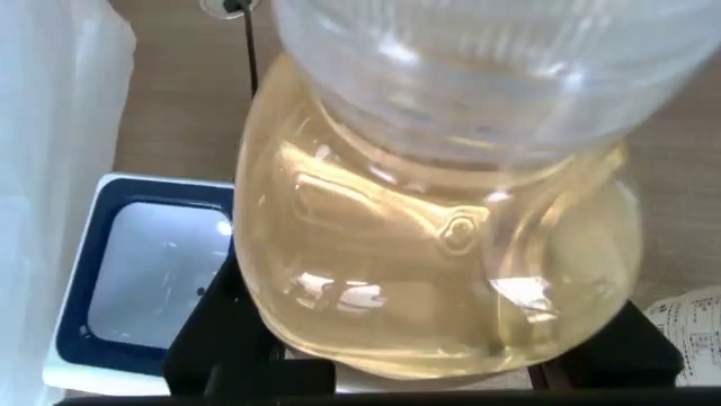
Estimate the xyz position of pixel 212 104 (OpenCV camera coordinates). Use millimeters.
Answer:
(-119, -79, 298)

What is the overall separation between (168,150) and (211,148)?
0.03 metres

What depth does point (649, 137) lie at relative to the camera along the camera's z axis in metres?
0.27

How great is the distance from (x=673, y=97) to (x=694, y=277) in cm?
14.8

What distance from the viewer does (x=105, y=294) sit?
18.5 cm

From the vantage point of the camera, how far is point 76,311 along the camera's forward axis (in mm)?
182

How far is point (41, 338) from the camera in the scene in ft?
0.60

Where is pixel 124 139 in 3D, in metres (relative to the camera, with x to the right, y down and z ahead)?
(-0.182, -0.048, 0.284)

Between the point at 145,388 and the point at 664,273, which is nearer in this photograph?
the point at 145,388

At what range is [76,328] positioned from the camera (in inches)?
7.09

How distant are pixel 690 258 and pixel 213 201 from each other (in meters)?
0.31

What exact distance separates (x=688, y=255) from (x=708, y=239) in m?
0.02

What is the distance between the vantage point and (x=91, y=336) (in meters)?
0.18

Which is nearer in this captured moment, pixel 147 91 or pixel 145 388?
pixel 145 388

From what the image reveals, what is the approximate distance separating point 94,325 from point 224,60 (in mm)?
229

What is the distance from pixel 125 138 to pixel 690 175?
426 mm

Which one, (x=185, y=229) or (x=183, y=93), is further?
(x=183, y=93)

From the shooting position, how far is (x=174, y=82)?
1.009 feet

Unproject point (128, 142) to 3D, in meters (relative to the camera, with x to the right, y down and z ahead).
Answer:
(-0.178, -0.045, 0.283)

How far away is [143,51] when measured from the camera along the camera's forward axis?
0.32 meters

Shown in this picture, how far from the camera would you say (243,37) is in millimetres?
325
